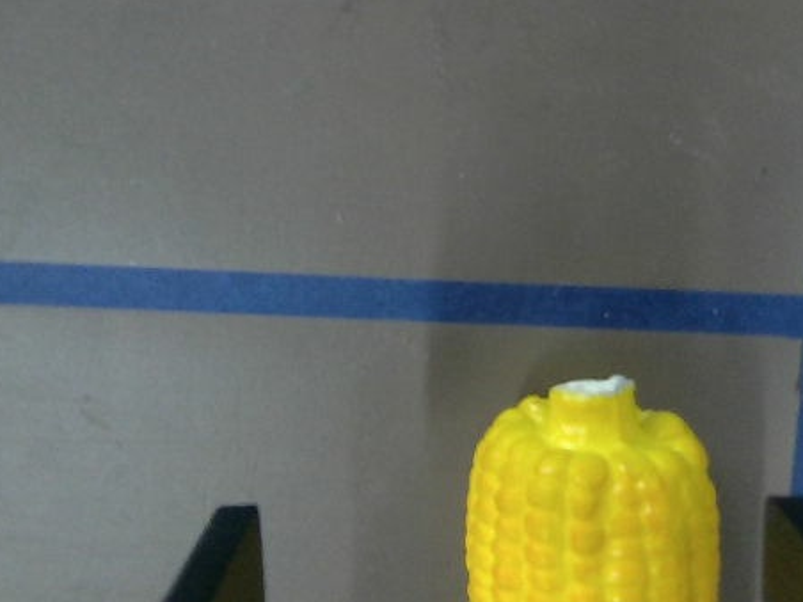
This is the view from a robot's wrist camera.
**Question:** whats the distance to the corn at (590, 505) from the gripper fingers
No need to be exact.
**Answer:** 2 cm

